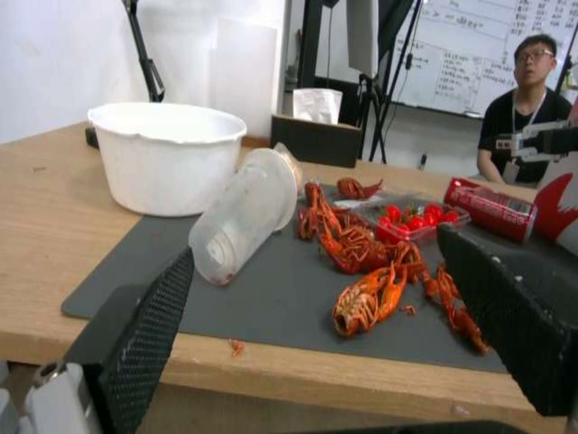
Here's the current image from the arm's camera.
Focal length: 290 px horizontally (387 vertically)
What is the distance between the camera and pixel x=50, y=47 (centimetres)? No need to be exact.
76 cm
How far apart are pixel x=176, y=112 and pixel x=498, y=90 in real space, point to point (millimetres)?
2858 mm
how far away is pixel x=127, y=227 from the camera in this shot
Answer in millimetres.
382 mm
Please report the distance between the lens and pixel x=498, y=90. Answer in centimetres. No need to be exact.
248 cm
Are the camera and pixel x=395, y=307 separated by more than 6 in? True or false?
True
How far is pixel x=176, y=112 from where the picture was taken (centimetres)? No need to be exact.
55 cm
